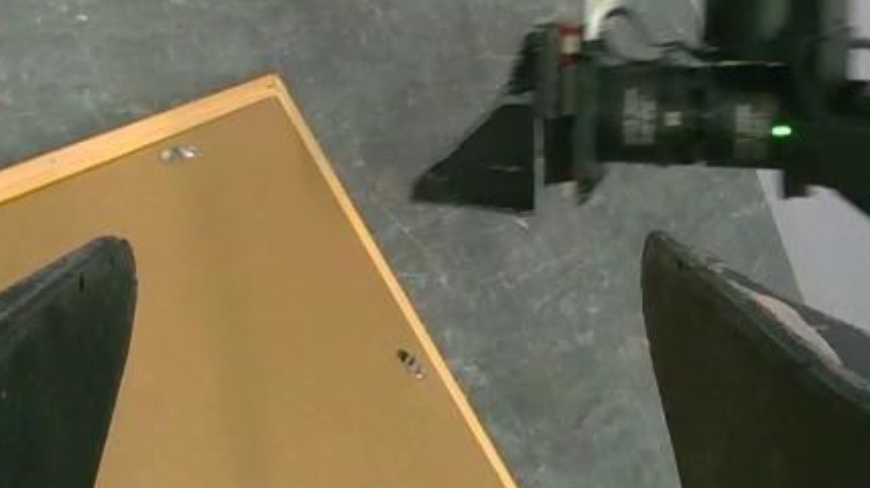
side shift to align with the small green light near <781, 133>: Right 189 mm
the small green light near <781, 133> forward offset from the fingertips along the gripper's pointing direction: 191 mm
